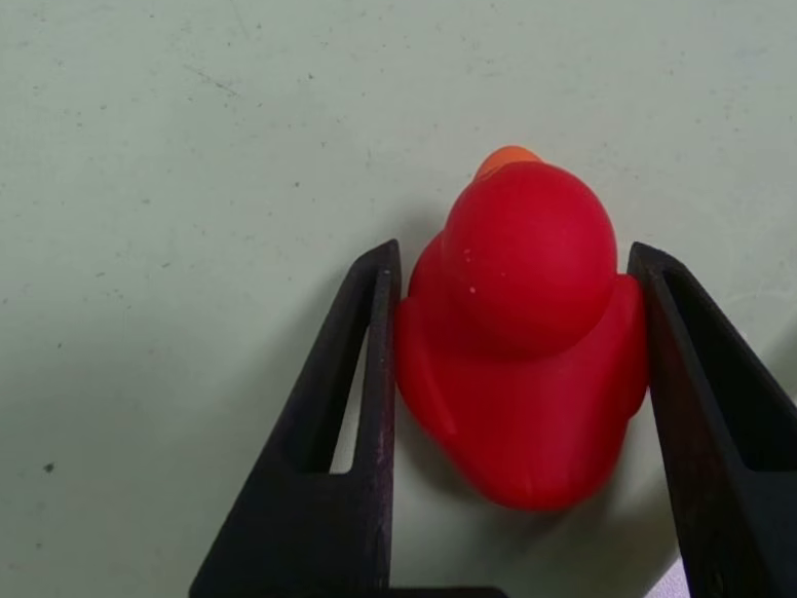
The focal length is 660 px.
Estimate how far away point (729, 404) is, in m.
0.089
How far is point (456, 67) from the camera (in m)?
0.138
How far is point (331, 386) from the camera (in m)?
0.090
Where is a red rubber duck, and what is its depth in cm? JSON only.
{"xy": [521, 330], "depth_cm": 9.3}
